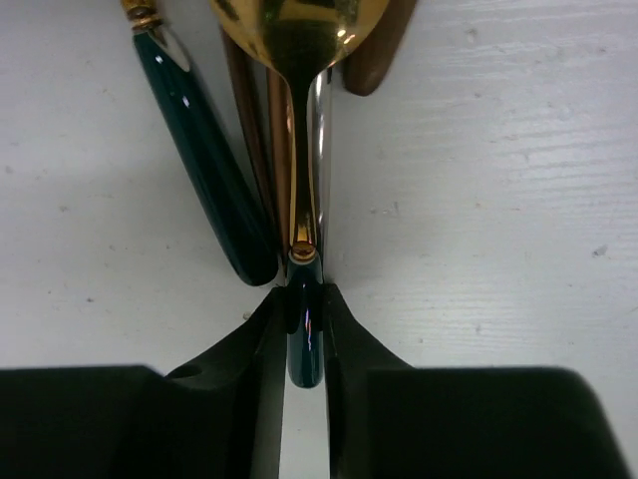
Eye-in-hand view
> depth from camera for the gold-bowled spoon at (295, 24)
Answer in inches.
The camera is 3.2 inches from the gold-bowled spoon at (295, 24).
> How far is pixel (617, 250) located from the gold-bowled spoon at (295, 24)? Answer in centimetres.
~12.1 centimetres
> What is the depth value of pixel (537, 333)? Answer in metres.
About 0.152 metres.
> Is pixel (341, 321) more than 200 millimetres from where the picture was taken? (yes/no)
no
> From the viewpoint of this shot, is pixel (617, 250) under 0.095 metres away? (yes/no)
no
